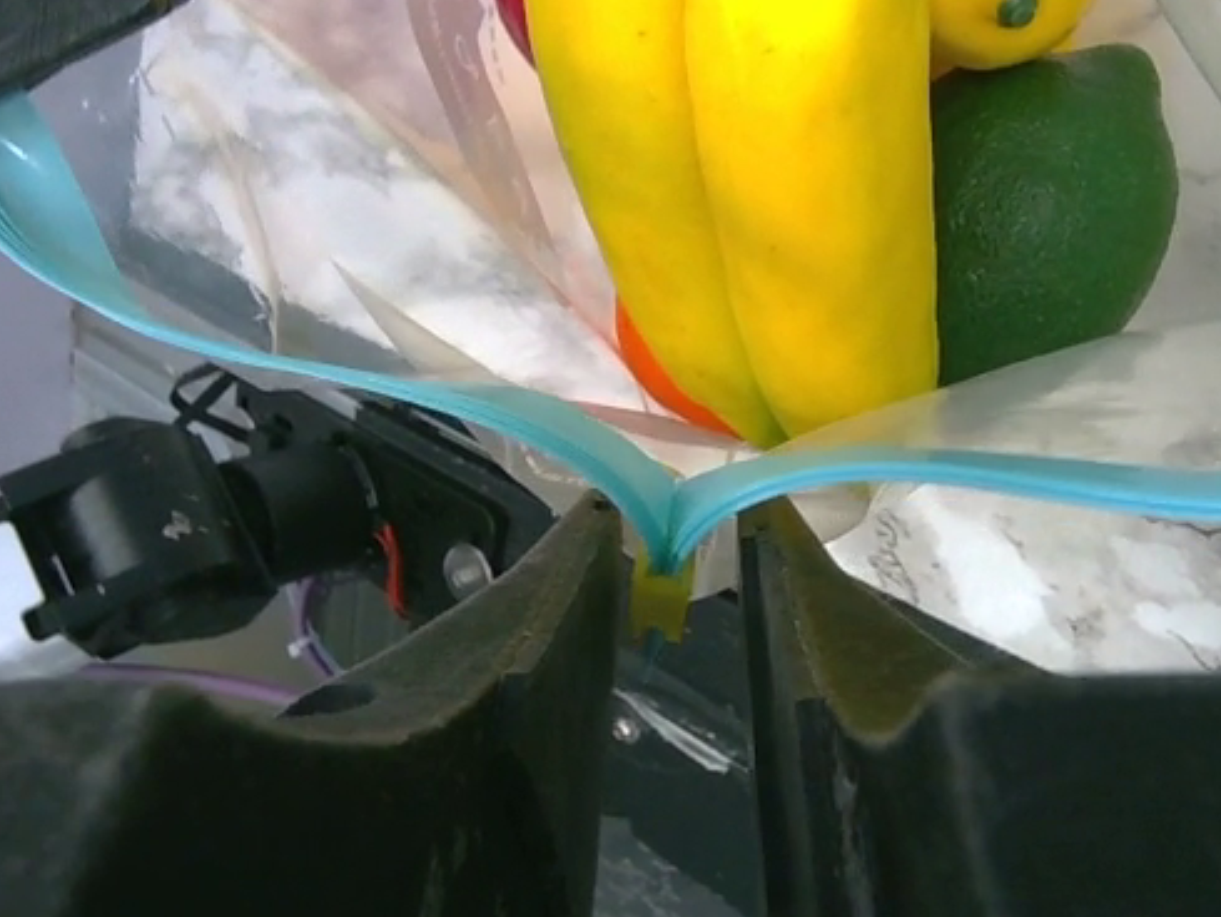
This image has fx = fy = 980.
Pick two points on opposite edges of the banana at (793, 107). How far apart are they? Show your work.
Real span ≈ 3.4 cm
Opposite edges: (692, 104), (929, 111)
Span in the image = √((929 - 692)² + (111 - 104)²) = 237 px
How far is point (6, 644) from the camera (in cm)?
34.2
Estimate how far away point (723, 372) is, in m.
0.179
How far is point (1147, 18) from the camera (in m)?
0.268
